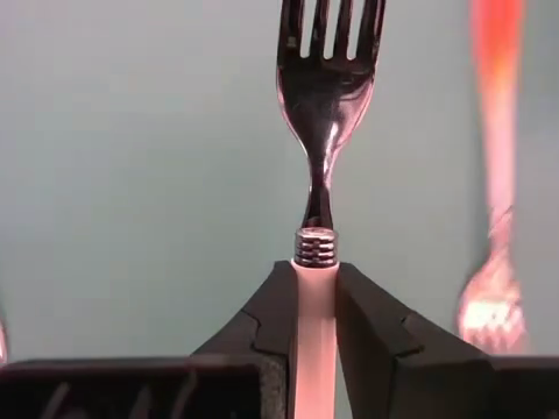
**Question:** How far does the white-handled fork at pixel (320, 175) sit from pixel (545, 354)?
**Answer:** 0.155 metres

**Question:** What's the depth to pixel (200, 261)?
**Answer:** 0.154 metres

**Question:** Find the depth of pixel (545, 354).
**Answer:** 0.169 metres

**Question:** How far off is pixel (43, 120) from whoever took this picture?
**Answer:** 0.149 metres

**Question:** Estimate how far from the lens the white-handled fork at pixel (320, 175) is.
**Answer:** 0.091 metres

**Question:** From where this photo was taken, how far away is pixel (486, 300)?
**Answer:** 0.165 metres

